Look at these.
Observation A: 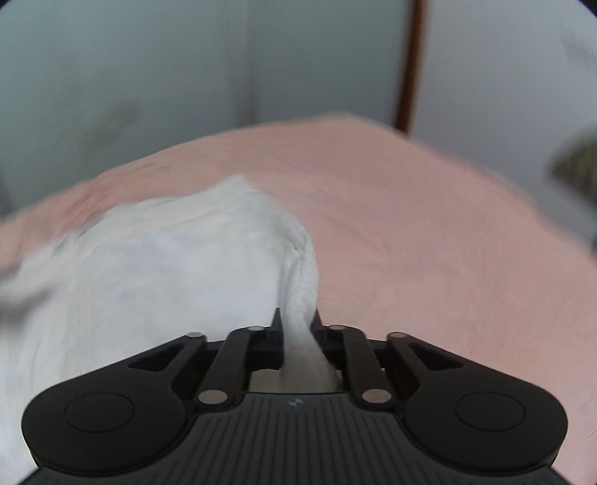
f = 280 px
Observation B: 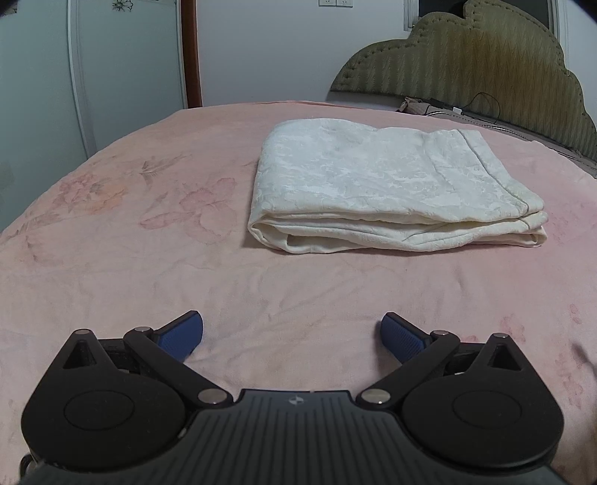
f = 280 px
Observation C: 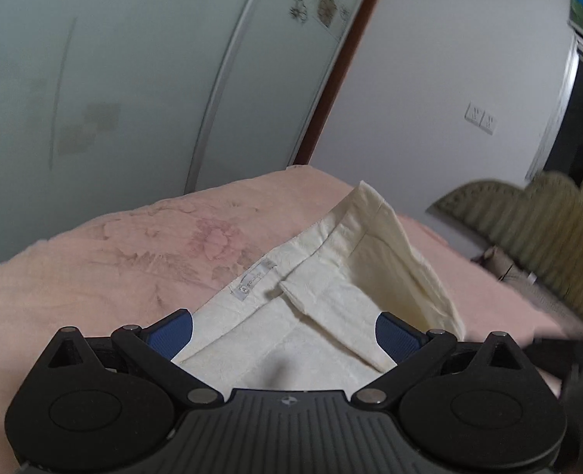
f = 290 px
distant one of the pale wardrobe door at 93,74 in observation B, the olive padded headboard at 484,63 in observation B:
The olive padded headboard
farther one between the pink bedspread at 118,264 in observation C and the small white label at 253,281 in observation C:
The small white label
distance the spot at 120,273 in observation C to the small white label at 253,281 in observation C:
5.1 in
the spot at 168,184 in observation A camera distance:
10.1 in
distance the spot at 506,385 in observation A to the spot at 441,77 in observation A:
57.5 in
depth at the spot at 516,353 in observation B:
2.7 in
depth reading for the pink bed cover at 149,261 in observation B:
6.9 in
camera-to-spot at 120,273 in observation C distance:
8.3 in
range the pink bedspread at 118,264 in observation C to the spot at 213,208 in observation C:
6.3 in
